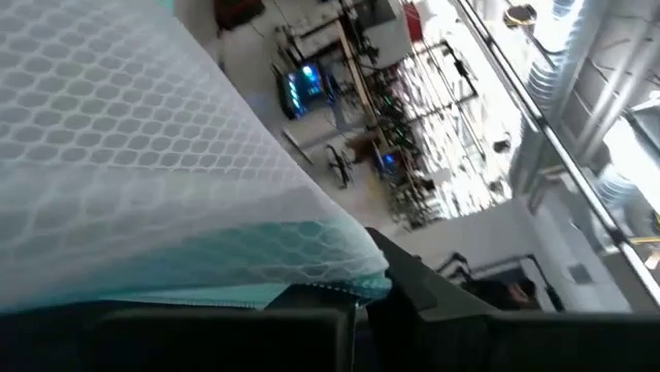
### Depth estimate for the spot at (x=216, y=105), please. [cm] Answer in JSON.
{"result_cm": 7.9}

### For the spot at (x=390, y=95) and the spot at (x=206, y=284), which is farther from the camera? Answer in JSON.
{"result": "spot at (x=390, y=95)"}

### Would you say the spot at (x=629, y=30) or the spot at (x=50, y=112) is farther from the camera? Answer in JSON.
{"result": "spot at (x=629, y=30)"}

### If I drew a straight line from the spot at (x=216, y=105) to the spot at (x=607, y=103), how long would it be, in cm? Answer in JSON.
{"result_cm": 430.1}

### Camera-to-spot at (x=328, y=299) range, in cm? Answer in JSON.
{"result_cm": 6.2}

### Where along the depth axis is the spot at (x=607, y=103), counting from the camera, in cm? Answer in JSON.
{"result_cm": 326.1}

